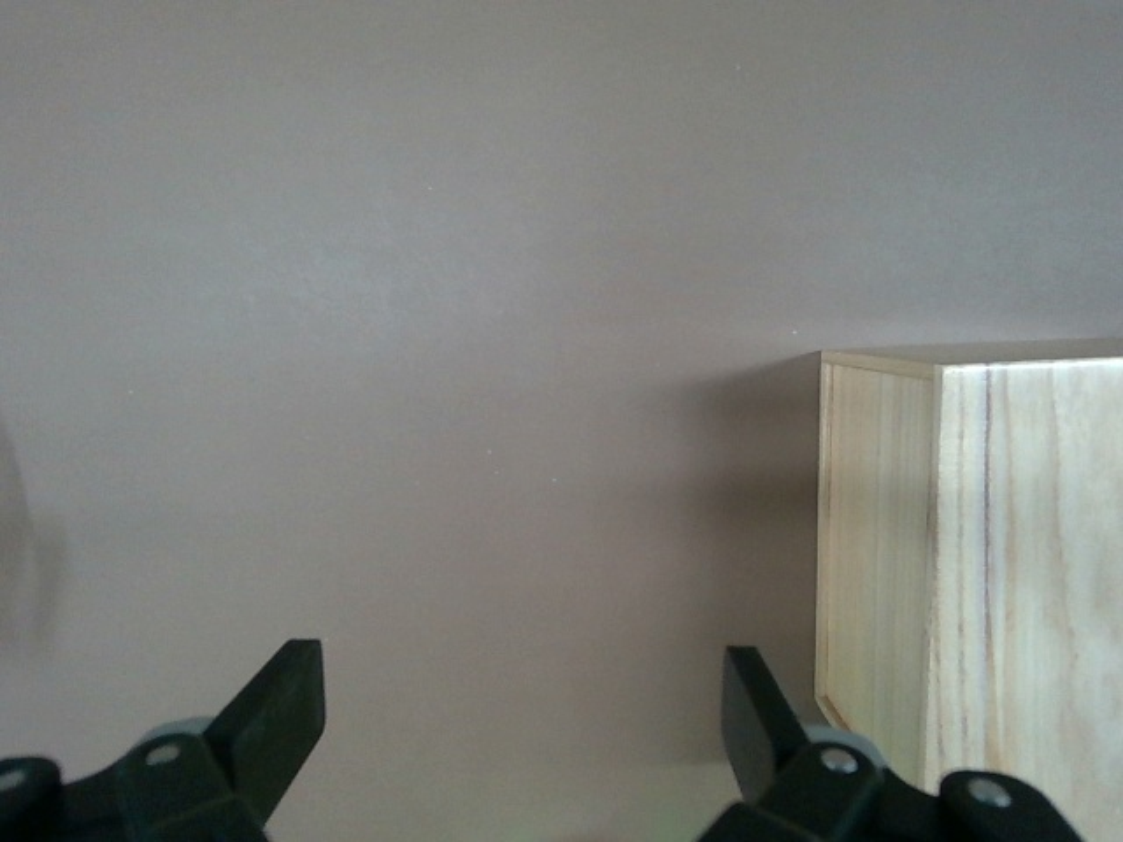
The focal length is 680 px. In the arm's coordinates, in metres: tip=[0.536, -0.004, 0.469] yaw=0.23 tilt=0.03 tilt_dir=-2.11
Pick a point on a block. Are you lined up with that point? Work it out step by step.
Block: pixel (969, 644)
Spot straight below the gripper: (567, 438)
Error right in the image ≈ 0.263 m
Error up in the image ≈ -0.113 m
Image right, in the arm's axes = (cos(yaw), sin(yaw)) = (cos(0.23), sin(0.23)) = (0.974, 0.228)
Image up, in the arm's axes = (-sin(yaw), cos(yaw)) = (-0.228, 0.974)
Move = error right * image right + error up * image up = 0.263 * (0.974, 0.228) + (-0.113) * (-0.228, 0.974) = (0.282, -0.050) m
New position = tip + move = (0.536, -0.004) + (0.282, -0.050) = (0.818, -0.054) m
Length of the move = sqrt(0.282^2 + (-0.050)^2) = 0.286 m
Lined up (within 0.02 m)? 0.286 >= 0.02, so no
